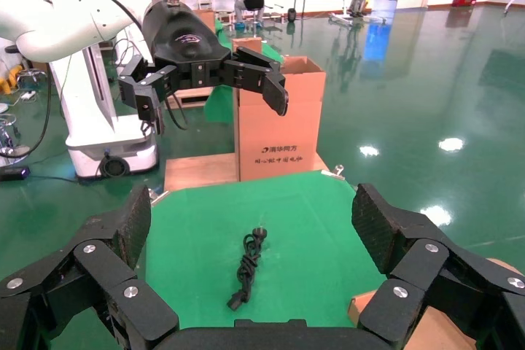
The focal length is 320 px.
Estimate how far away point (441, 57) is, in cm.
328.8
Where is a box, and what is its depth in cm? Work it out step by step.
Position in the image: (275, 138)
Endpoints: (235, 120), (319, 116)
Size in the image = sqrt((319 - 235)^2 + (120 - 116)^2) = 84 px
Actual size ≈ 37.4 cm
Distance from the camera = focal length * actual size / size in the image = 320 * 37.4 / 84 = 142.5 cm
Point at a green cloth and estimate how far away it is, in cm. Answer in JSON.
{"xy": [316, 270], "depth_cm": 67.6}
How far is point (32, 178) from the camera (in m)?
2.037
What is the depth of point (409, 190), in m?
1.561
